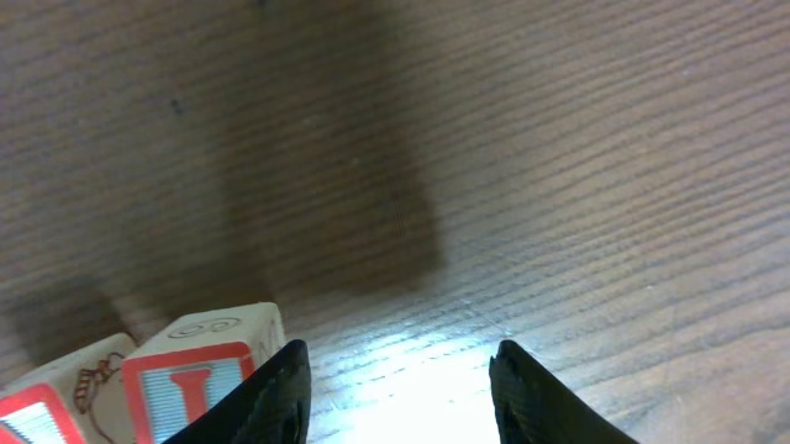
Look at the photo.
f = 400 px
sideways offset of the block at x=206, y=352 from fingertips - 1.7 inches to the left
